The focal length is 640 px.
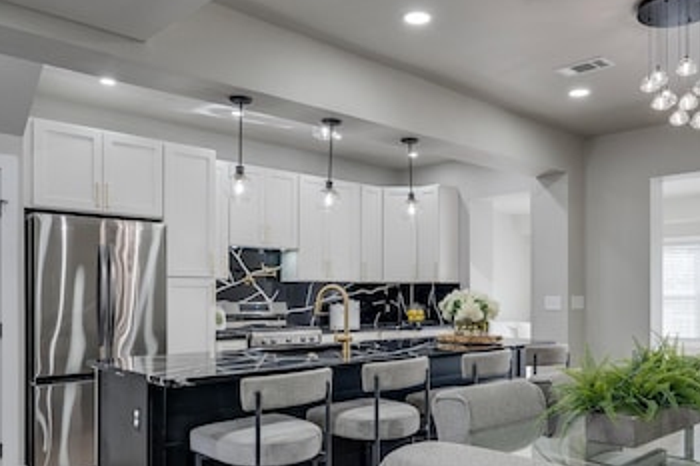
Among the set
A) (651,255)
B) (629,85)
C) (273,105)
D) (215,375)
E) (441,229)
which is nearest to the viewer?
(215,375)

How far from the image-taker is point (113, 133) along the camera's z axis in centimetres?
486

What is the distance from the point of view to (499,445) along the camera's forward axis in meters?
2.20

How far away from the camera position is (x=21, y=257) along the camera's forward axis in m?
4.28

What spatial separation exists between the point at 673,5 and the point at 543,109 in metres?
1.84

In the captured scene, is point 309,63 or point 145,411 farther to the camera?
point 309,63

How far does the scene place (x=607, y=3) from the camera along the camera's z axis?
311 cm

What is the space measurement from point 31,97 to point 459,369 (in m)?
3.06

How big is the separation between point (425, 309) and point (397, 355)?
3.54 m

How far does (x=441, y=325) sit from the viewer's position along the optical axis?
686cm

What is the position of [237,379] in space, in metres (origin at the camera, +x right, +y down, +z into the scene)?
(-0.52, 0.68, 2.95)

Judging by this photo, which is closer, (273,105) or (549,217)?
(273,105)

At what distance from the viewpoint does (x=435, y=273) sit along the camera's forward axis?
6.64 m

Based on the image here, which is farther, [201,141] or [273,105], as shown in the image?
[201,141]

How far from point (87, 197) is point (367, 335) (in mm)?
2632

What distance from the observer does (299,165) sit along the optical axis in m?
6.58

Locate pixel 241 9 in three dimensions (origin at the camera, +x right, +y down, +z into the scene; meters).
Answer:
(-0.53, -1.10, 3.31)

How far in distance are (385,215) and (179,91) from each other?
3.57 meters

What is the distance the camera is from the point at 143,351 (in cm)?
464

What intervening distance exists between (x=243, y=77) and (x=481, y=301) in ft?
6.68

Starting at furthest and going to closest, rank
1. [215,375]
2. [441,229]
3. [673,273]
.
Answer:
[673,273], [441,229], [215,375]

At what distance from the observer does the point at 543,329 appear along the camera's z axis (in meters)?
5.50

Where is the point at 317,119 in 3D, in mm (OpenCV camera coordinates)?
(-184, -661, 3848)
